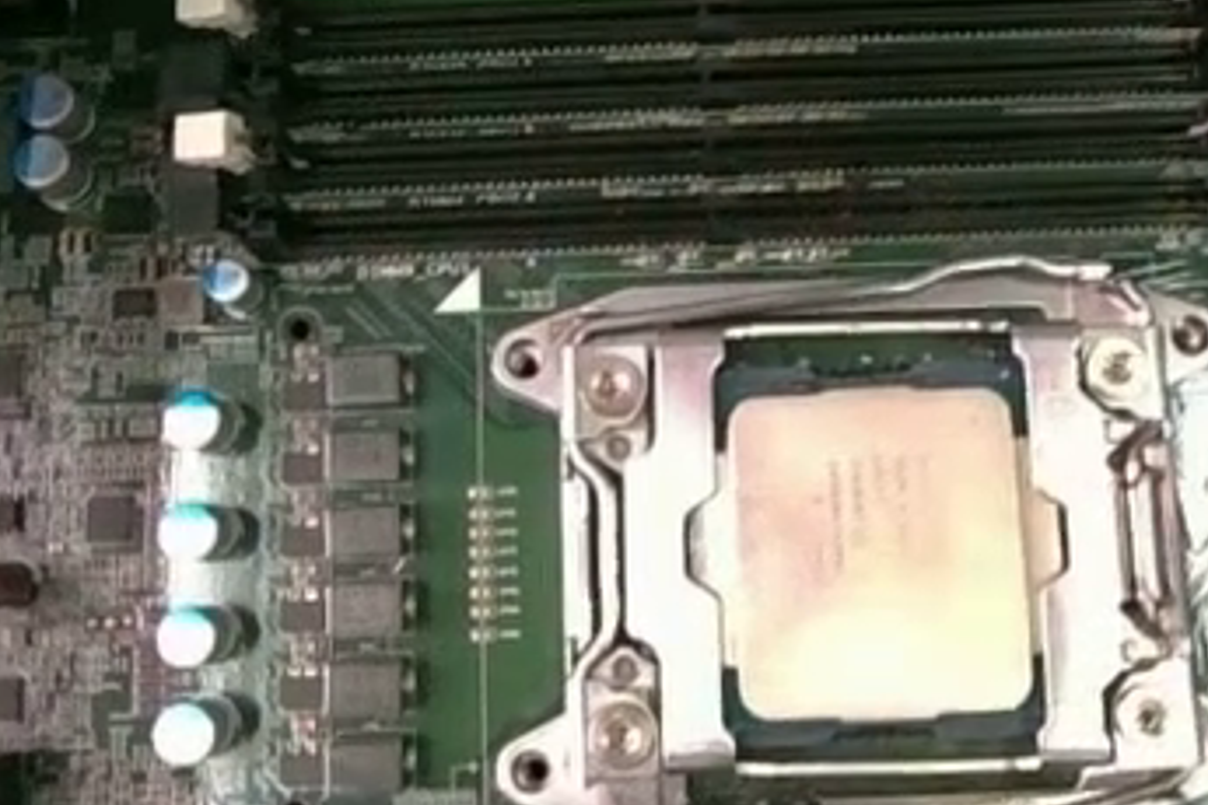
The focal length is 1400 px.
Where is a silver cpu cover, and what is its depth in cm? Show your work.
Pixel: (884, 561)
Edge pixels: (565, 564), (1180, 533)
Apparent size = sqrt((1180 - 565)^2 + (564 - 533)^2) = 616 px
Real size: about 8.3 cm
Distance from the camera = focal length * real size / apparent size = 1400 * 8.3 / 616 = 18.9 cm
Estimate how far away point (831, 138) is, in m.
0.199
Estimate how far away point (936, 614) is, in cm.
18.2
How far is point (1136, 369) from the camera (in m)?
0.190
